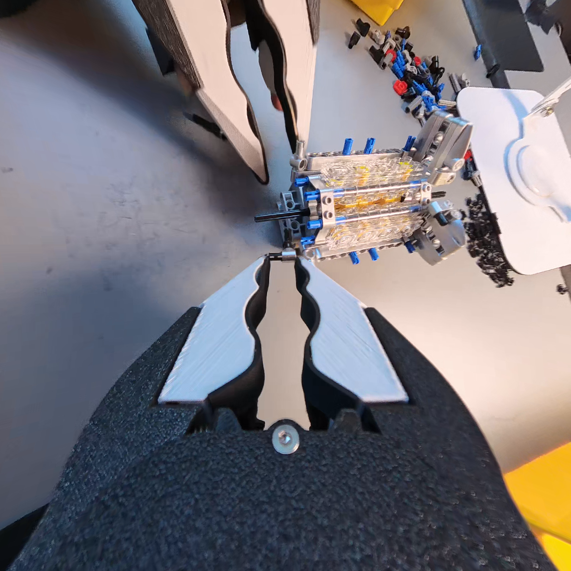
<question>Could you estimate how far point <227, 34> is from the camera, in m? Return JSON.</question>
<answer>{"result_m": 0.122}</answer>
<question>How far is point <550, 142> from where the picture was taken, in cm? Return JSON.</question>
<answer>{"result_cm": 30.0}</answer>
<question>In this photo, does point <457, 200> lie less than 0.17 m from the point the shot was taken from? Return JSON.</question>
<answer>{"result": false}</answer>
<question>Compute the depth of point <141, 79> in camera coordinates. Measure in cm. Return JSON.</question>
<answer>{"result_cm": 18.9}</answer>
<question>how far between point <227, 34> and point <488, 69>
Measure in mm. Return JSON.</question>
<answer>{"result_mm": 365}</answer>
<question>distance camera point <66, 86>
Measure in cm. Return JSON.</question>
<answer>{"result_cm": 17.4}</answer>
